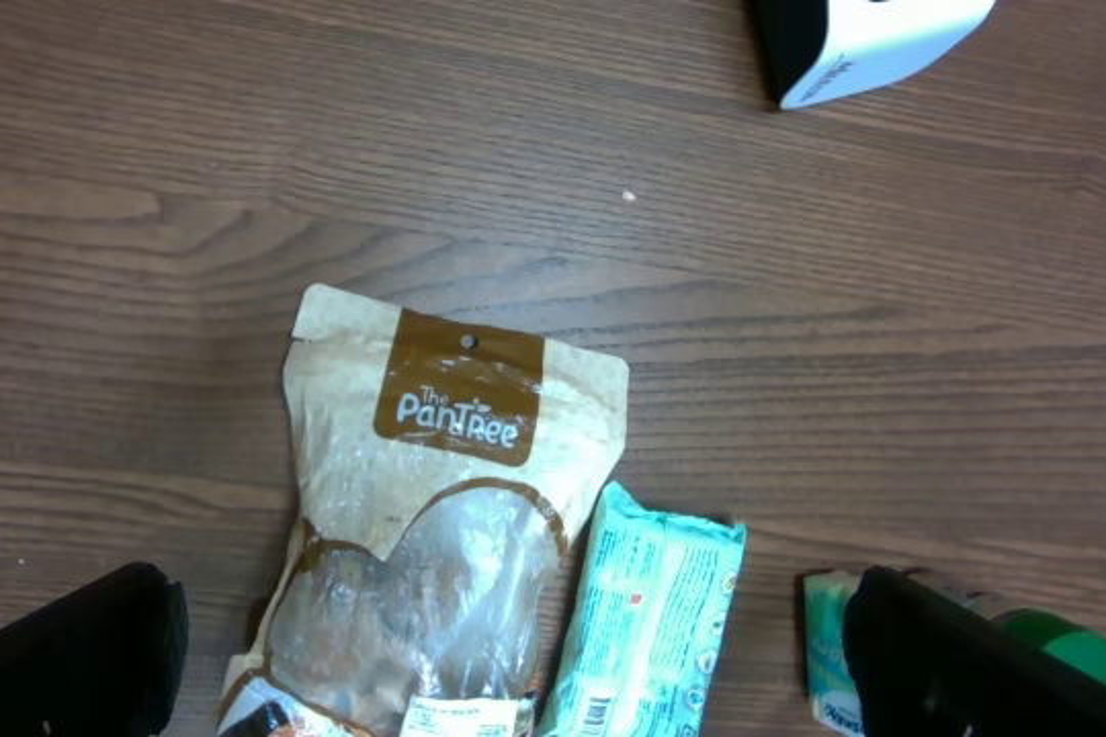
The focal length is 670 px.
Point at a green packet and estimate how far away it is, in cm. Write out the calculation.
Location: (662, 566)
Opposite edges: (576, 608), (720, 646)
Size in the image = sqrt((720 - 576)^2 + (646 - 608)^2) = 149 px
Actual size ≈ 7.2 cm
Depth = focal length * actual size / size in the image = 670 * 7.2 / 149 = 32.4 cm
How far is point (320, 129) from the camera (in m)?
0.303
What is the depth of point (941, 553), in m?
0.361
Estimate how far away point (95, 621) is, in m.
0.077
